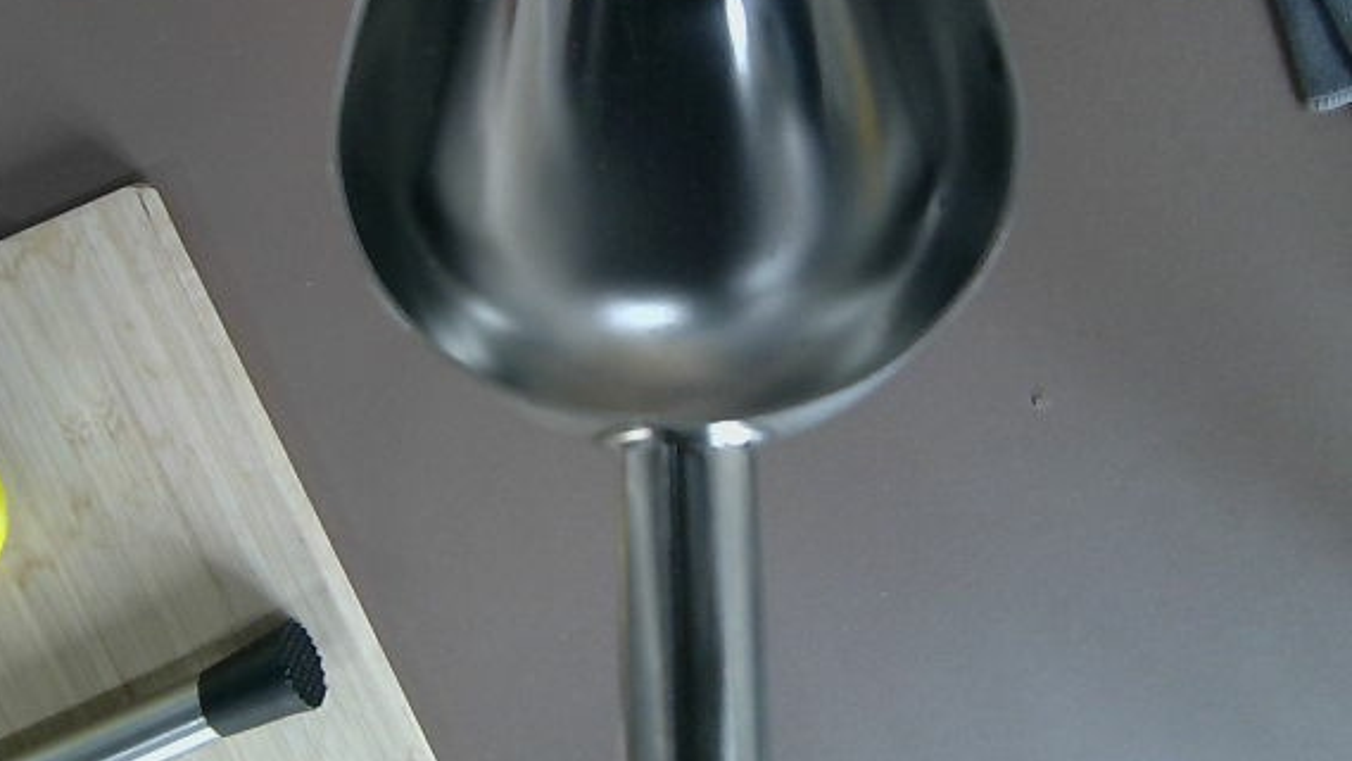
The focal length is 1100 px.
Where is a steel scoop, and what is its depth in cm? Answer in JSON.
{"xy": [678, 124], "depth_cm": 10.8}
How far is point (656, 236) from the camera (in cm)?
10.9
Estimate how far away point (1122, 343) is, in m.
0.42
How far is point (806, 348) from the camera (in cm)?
11.3
